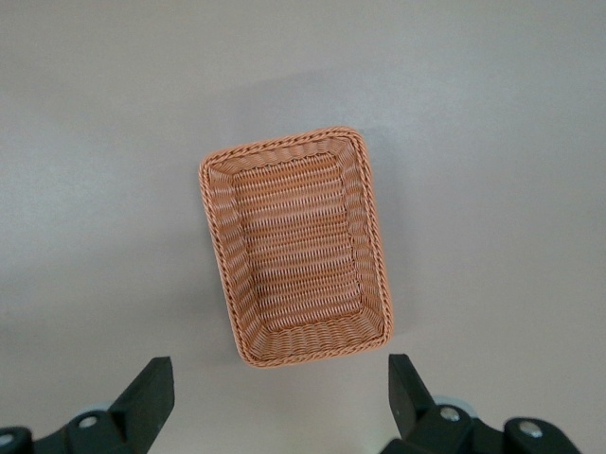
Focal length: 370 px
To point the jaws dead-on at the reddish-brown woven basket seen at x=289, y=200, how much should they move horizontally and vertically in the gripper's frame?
left by 11 mm and up by 54 mm

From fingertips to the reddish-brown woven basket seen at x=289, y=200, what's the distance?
438 mm

